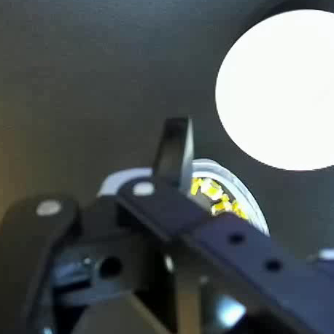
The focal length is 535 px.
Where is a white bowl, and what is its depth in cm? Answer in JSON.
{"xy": [304, 90], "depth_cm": 55.9}
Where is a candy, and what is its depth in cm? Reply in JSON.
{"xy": [212, 189], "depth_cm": 61.5}
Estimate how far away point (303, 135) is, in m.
0.558
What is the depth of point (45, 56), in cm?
55.8
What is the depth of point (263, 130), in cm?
55.1
